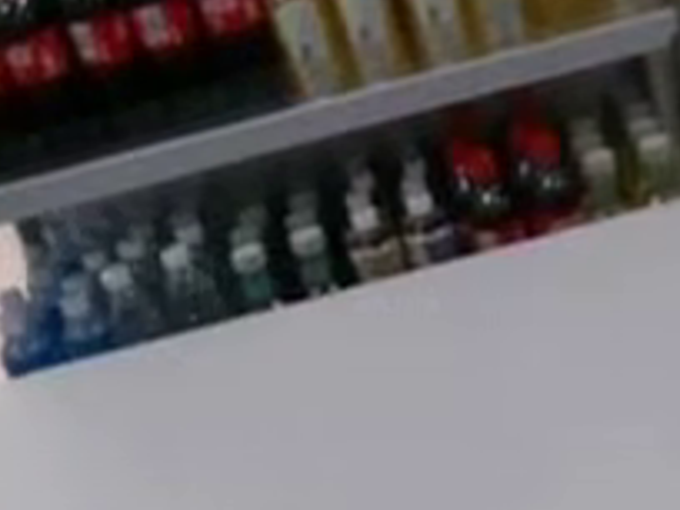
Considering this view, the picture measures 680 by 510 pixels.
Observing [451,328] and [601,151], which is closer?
[451,328]

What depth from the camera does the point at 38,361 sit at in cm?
139.8

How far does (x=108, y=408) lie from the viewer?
1.863ft

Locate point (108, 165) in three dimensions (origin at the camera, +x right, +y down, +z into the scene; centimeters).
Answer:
(-24.2, -9.2, 129.1)

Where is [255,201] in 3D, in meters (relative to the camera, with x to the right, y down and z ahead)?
(-0.104, -0.066, 1.526)

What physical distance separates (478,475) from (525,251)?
192mm

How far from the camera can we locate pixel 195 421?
1.739ft

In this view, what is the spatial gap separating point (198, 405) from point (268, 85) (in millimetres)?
798

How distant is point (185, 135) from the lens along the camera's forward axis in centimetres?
129.1

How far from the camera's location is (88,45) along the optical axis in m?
1.274

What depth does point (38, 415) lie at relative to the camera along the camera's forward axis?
587 mm

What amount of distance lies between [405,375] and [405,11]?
2.719 ft

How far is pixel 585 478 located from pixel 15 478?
275 mm

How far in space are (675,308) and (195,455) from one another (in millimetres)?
225

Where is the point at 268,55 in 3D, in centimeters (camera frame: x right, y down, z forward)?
(-7.1, -21.5, 129.1)

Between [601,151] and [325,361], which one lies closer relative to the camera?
[325,361]

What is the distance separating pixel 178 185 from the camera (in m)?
1.553

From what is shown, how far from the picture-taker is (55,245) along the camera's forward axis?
5.092 feet

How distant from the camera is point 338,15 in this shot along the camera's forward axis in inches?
49.87

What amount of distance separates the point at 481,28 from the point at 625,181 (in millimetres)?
265
